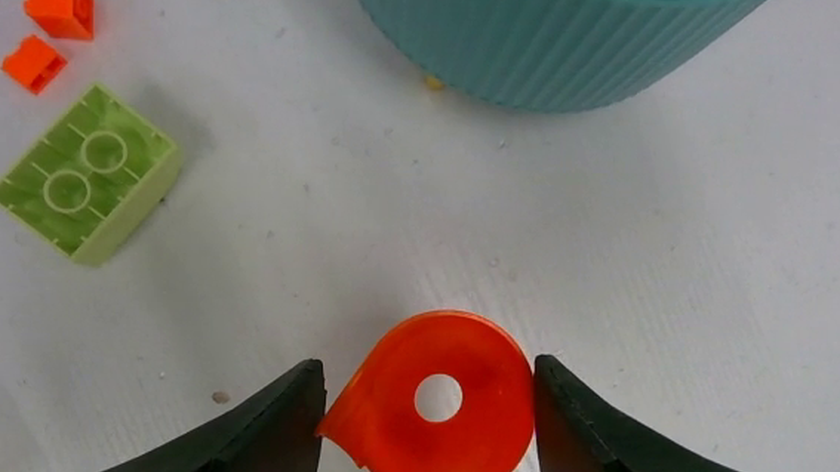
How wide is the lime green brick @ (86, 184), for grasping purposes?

4.7 cm

